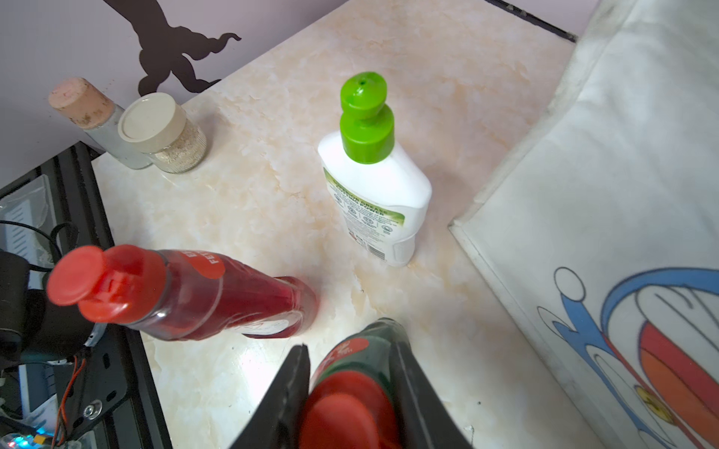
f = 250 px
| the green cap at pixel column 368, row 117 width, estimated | 1in |
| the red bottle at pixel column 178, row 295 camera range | 5in |
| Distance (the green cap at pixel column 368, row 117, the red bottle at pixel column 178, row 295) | 5in |
